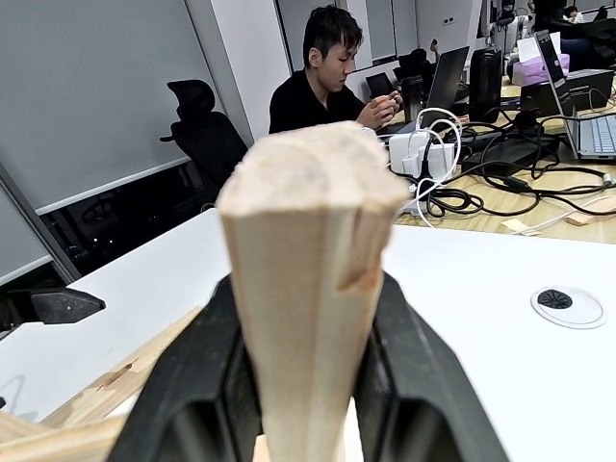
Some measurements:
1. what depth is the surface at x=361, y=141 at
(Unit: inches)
2.5 inches
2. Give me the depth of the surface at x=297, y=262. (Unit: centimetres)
5.4 centimetres
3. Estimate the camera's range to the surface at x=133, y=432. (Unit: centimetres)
4.9 centimetres
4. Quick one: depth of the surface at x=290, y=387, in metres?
0.064 metres
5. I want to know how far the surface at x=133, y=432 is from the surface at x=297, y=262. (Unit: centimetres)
4.0 centimetres
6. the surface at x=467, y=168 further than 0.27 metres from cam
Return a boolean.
True
